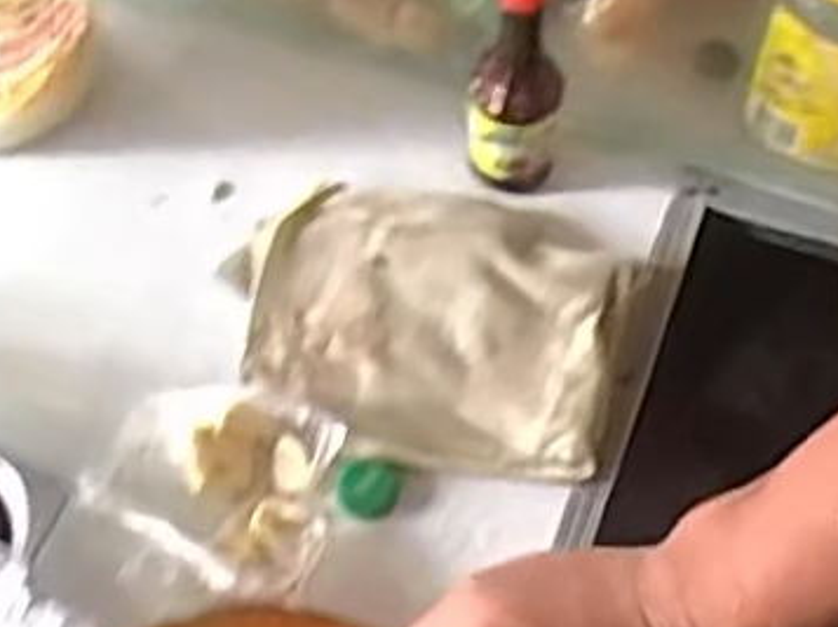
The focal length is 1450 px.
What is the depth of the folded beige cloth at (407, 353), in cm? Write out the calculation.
Edge pixels: (222, 267), (615, 361)
Actual size ≈ 20.5 cm
Size in the image = √((615 − 222)² + (361 − 267)²) = 404 px
Distance = focal length × actual size ÷ size in the image = 1450 × 20.5 ÷ 404 = 73.6 cm
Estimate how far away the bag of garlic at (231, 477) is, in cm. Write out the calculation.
Edge pixels: (85, 487), (329, 487)
Actual size ≈ 11.5 cm
Size in the image = 329 − 85 = 244 px
Distance = focal length × actual size ÷ size in the image = 1450 × 11.5 ÷ 244 = 68.3 cm
